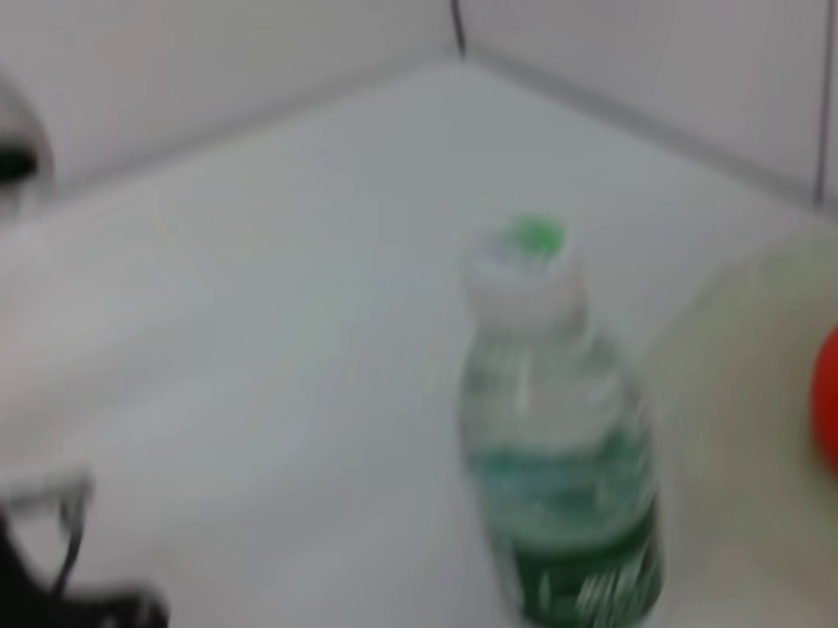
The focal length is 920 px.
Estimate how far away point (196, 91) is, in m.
0.74
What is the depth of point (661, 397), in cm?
43.1
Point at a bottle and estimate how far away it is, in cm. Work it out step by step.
Position in the image: (558, 451)
Endpoints: (463, 452), (646, 414)
Size in pixels = √((646 − 463)² + (452 − 414)²) = 187 px
Physical size ≈ 5.6 cm
Depth = focal length × physical size / size in pixels = 920 × 5.6 / 187 = 27.6 cm
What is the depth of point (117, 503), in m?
0.44
